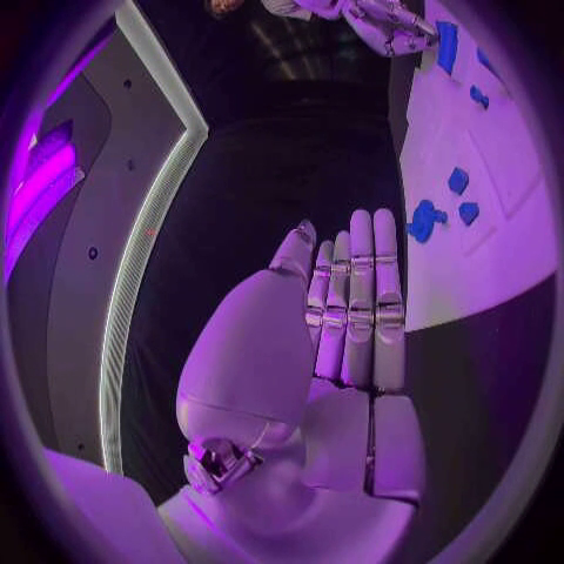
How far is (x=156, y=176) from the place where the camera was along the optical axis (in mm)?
1131

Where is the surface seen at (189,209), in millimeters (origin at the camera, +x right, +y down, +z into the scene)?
(-723, -446, 1067)

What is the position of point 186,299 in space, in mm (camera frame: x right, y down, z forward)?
(-559, 79, 822)

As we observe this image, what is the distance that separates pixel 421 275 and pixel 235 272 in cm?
69.8

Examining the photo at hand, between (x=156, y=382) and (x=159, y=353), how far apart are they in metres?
0.157

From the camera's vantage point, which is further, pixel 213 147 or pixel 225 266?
pixel 213 147

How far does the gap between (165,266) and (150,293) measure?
219 millimetres

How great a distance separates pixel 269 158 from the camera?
88.1 cm

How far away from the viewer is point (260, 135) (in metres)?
1.019

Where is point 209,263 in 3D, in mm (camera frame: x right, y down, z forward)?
(-403, -79, 821)

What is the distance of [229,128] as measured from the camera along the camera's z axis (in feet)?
4.270

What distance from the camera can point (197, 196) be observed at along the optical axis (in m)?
1.074

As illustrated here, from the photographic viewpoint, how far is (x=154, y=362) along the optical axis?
2.604 feet

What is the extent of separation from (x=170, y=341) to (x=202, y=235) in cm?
55.3

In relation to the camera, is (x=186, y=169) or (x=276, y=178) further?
(x=186, y=169)

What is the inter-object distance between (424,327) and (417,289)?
0.067 metres

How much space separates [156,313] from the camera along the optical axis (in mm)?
896

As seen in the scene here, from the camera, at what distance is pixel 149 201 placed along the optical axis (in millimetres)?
1108

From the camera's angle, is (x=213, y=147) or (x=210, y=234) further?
(x=213, y=147)

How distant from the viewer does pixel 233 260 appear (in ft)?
2.500

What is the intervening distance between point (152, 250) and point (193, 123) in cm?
126.7
